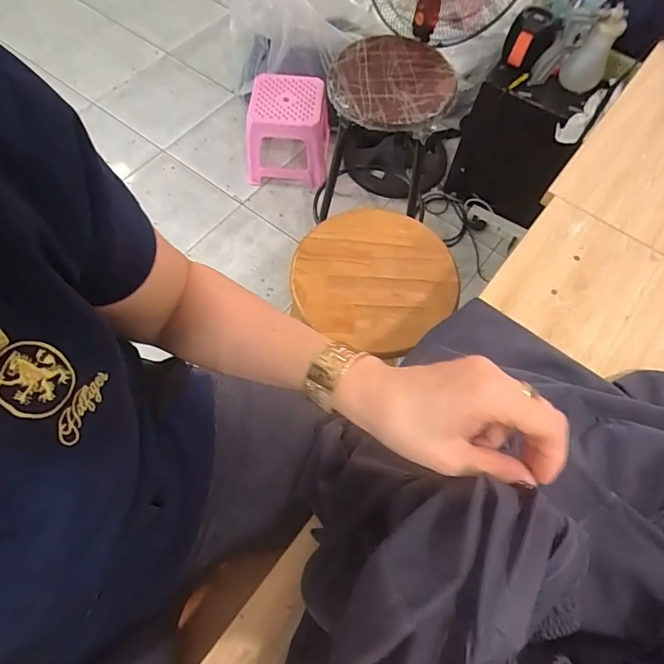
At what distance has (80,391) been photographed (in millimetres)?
225

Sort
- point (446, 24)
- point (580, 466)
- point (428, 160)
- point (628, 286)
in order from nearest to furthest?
point (580, 466) → point (628, 286) → point (446, 24) → point (428, 160)

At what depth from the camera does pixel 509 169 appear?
1409mm

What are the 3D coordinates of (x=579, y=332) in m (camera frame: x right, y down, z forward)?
(0.302, 0.000, 0.556)

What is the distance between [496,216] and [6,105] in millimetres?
1549

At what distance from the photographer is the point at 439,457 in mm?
278

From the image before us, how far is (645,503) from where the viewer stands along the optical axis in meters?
0.41

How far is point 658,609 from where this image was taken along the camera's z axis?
36.6 centimetres

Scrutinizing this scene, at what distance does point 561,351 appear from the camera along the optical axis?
1.736 feet

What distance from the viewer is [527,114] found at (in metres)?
1.25

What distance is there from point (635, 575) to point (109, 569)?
0.42 meters

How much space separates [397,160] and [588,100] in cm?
59.9

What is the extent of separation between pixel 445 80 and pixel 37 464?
1.14 meters

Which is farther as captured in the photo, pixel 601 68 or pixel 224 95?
pixel 224 95

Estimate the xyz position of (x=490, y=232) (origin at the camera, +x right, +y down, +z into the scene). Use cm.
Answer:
(54.2, -34.0, 155.6)

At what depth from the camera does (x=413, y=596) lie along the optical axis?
0.24m

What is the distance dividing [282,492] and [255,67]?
5.112 ft

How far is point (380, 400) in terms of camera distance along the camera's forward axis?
28.7 cm

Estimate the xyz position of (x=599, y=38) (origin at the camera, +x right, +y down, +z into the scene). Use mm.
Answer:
(658, -721, 1120)

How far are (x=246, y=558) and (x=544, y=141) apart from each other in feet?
4.25

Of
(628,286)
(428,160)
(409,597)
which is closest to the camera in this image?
(409,597)

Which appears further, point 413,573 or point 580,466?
point 580,466

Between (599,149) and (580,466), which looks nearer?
(580,466)
